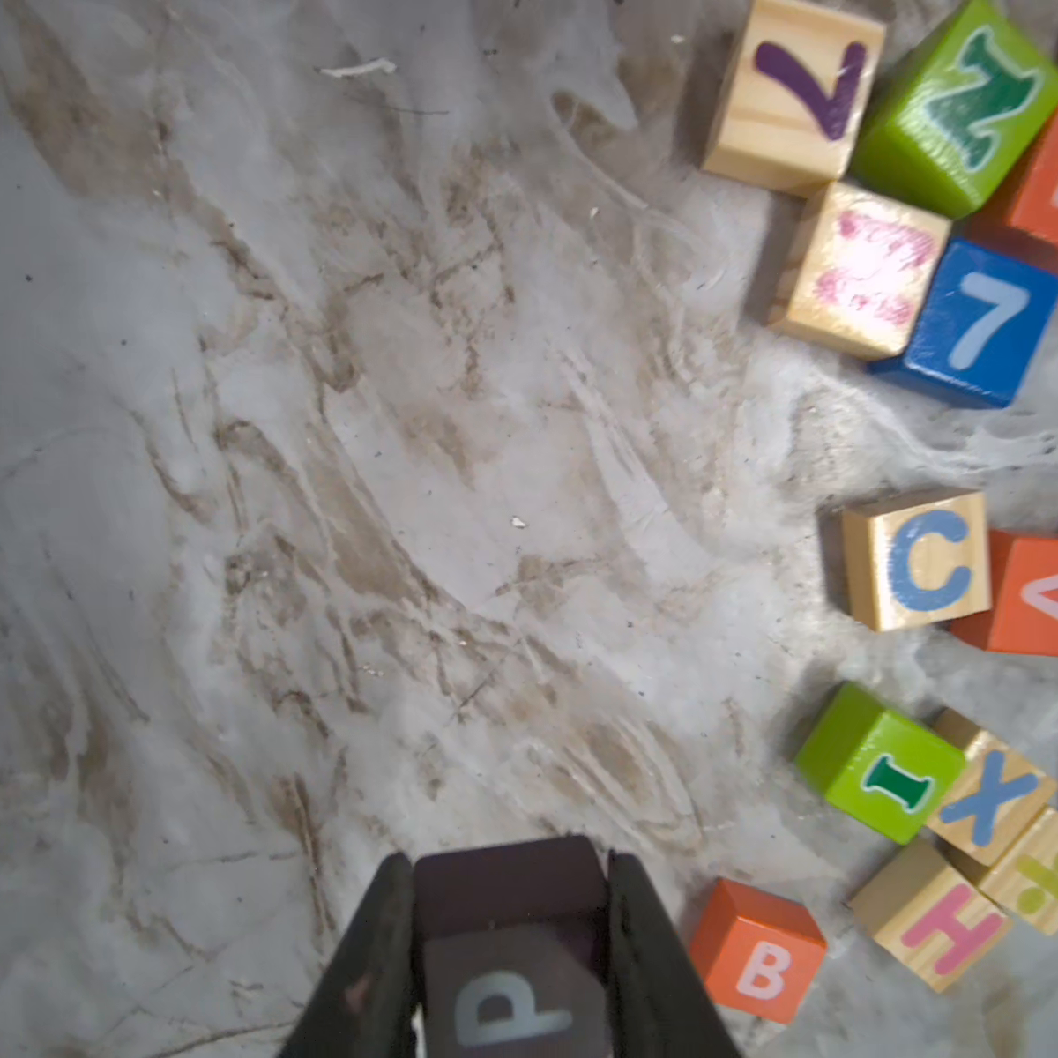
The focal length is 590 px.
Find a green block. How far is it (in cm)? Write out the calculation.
Position in the image: (885, 769)
Edges: (847, 812), (907, 718)
Size in pixels = √((907 − 847)² + (812 − 718)²) = 112 px
Real size ≈ 2.8 cm
Depth = focal length × real size ÷ size in pixels = 590 × 2.8 ÷ 112 = 14.8 cm
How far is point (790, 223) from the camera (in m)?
0.149
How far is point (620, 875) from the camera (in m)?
0.087
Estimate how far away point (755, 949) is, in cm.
17.2
